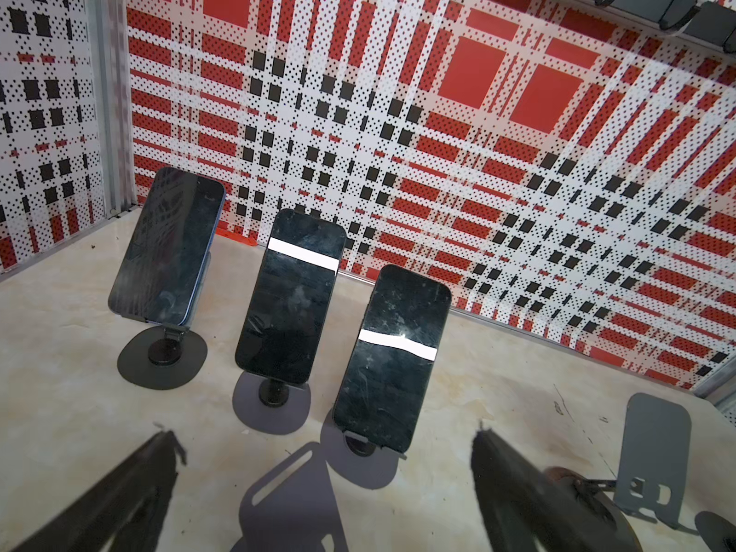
Query: How much more forward travel do the fingers need to be level with the empty grey phone stand at x=290, y=497?
Result: 42 millimeters
Query: I need to point straight at the empty grey phone stand at x=290, y=497. How much left/right, how much up/down?
Result: left: 17 millimeters; down: 97 millimeters
